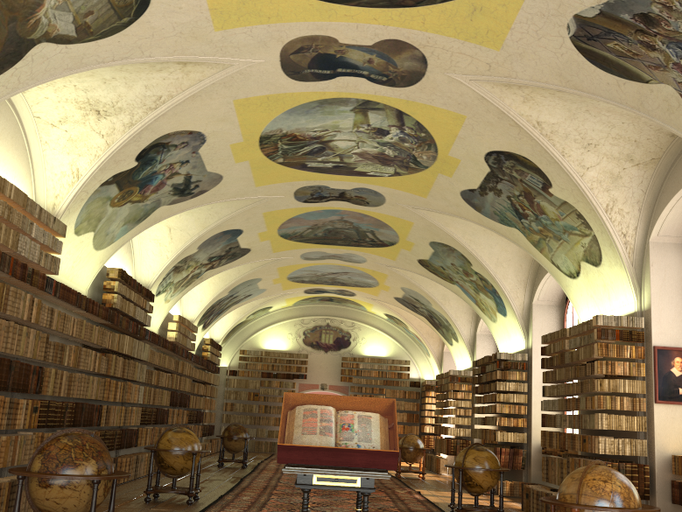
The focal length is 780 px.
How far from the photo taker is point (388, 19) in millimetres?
11358

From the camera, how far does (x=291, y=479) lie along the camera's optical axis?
21800 millimetres

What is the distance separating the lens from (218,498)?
15.8m

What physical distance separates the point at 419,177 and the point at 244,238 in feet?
25.0

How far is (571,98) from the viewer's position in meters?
12.3

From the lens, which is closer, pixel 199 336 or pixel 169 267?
pixel 169 267

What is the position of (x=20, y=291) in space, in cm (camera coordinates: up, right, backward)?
(-55, -496, -1204)

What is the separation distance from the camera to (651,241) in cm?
1420

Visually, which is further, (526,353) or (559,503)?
(526,353)

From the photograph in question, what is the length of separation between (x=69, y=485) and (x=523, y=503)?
11339mm

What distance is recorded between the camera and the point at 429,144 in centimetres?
1583

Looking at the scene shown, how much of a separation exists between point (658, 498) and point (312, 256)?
16.7 m

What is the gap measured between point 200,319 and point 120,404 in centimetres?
923

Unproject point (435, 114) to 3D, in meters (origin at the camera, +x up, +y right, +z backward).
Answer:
(2.62, 1.75, -14.32)

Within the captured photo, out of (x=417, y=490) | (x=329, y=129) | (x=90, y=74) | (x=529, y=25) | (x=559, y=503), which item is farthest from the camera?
(x=417, y=490)

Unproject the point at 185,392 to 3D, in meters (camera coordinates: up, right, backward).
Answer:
(-5.42, -6.19, -30.91)

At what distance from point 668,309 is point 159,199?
34.9 ft

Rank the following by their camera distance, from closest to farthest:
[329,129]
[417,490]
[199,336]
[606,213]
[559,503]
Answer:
[559,503] < [606,213] < [329,129] < [417,490] < [199,336]

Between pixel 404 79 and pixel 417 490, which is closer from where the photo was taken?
pixel 404 79

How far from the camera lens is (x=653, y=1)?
9.00 m

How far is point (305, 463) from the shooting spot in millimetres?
8063

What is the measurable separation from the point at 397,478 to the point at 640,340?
13222 mm

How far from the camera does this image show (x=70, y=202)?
14156 mm
